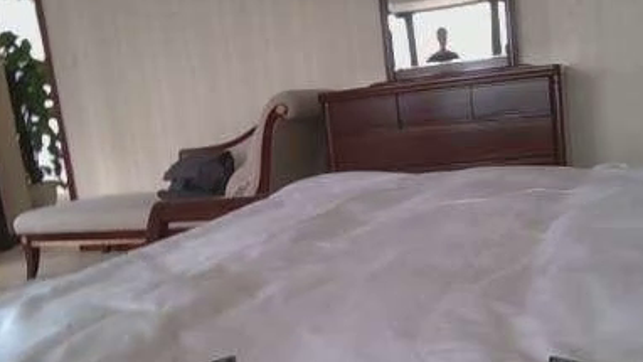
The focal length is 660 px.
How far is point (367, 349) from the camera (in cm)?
53.2
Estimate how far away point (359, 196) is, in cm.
125.2
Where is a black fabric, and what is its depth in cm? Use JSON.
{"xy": [196, 175], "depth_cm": 349.8}
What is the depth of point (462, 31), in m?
3.364
